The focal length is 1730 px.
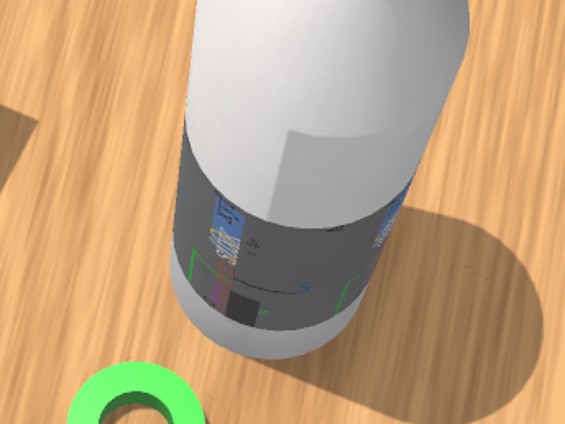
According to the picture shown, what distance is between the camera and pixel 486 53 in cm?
82.5

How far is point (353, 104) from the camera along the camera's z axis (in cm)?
53.6

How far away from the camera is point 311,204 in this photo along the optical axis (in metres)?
0.594

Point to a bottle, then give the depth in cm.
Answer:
[311, 101], 53.5 cm

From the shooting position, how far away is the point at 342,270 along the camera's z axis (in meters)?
0.667

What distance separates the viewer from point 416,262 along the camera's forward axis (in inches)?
30.77
